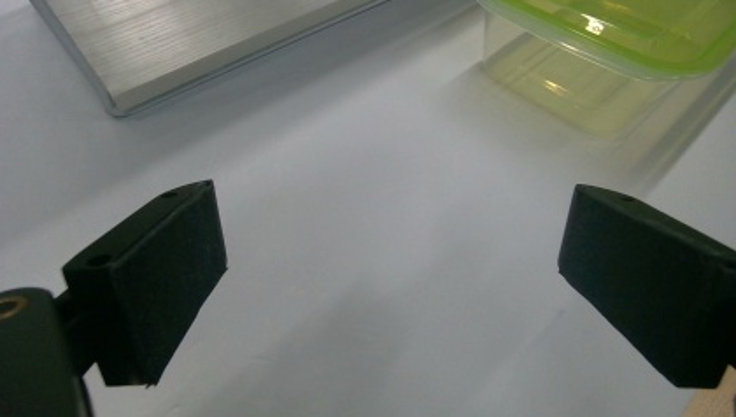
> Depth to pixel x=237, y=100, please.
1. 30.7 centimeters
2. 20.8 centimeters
2. 20.8 centimeters
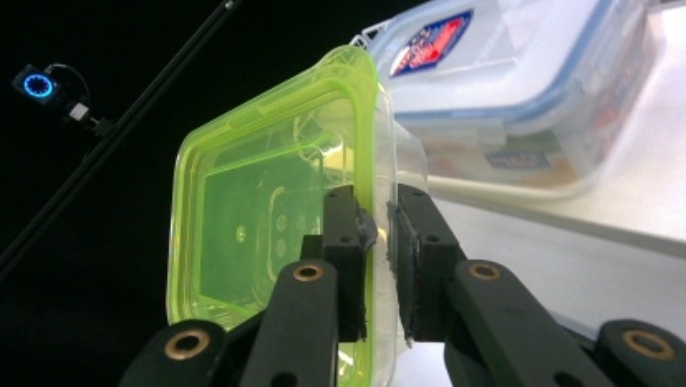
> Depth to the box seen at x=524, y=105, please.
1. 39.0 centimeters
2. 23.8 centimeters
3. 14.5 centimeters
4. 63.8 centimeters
3. 14.5 centimeters
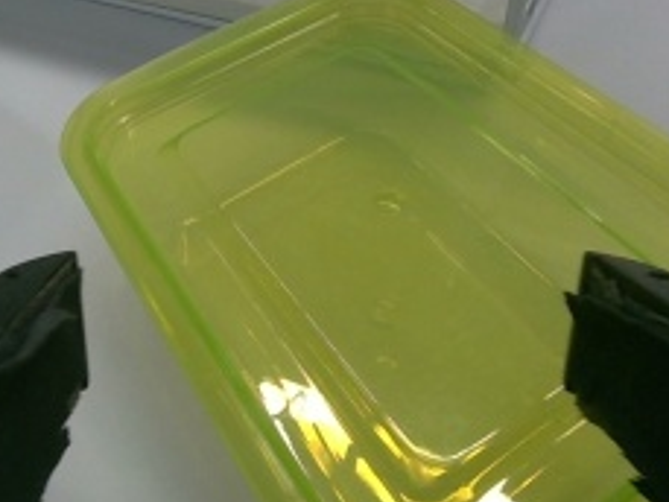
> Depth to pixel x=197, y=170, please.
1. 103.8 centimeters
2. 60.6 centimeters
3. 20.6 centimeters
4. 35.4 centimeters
3. 20.6 centimeters
